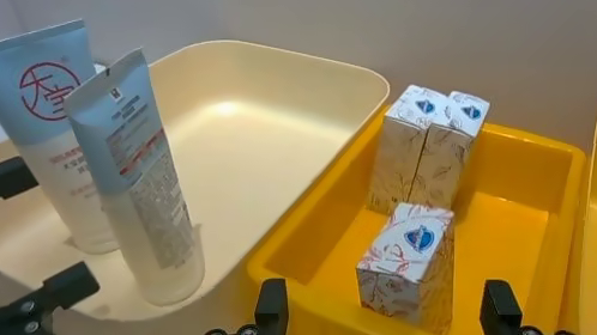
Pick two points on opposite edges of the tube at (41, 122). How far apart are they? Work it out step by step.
True size: about 13.4 cm
Endpoints: (24, 35), (61, 218)
Size in the image = sqrt((61 - 24)^2 + (218 - 35)^2) = 187 px
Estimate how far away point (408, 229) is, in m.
0.264
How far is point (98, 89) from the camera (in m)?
0.250
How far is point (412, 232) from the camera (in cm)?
26.2
